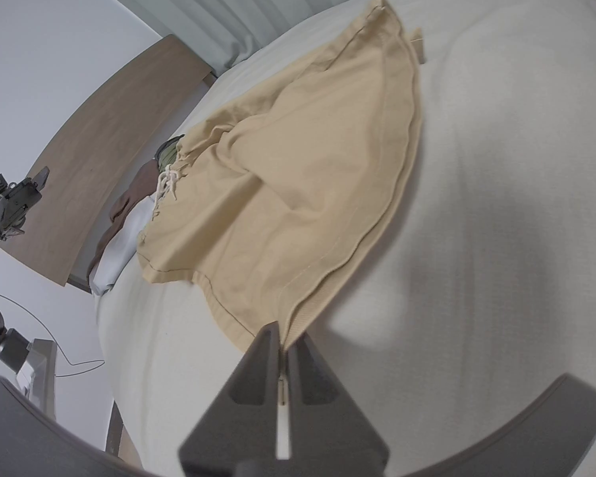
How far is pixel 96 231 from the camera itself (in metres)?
0.670

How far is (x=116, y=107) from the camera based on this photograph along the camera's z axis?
0.663 metres

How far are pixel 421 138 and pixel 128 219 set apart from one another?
21.92 inches

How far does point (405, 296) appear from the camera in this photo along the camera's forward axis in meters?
0.089

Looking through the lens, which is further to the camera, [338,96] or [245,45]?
[245,45]

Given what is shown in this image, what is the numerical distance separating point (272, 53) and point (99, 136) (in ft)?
2.860

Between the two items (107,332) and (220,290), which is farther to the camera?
(107,332)

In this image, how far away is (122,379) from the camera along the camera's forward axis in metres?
0.195

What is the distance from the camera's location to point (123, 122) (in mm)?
708

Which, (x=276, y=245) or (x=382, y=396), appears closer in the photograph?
(x=382, y=396)

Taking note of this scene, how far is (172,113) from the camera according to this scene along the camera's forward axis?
0.908 m

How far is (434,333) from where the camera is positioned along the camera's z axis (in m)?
0.075

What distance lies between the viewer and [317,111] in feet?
0.438

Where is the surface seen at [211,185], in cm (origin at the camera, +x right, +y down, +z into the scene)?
(-10.0, -6.0, 22.1)

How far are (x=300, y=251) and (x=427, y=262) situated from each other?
0.220ft

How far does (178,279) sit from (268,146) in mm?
146

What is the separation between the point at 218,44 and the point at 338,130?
4.593ft

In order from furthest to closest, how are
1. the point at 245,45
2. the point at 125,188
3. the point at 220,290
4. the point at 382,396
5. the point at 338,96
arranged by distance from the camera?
the point at 245,45 → the point at 125,188 → the point at 220,290 → the point at 338,96 → the point at 382,396

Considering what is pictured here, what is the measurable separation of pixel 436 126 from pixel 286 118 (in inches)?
4.29

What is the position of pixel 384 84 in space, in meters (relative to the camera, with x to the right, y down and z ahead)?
(0.061, -0.101, 0.111)

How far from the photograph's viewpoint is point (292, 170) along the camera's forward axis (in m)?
0.133

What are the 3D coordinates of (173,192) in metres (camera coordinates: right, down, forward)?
(-0.217, -0.078, 0.316)

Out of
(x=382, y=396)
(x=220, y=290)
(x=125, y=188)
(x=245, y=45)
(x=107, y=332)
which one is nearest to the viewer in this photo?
(x=382, y=396)
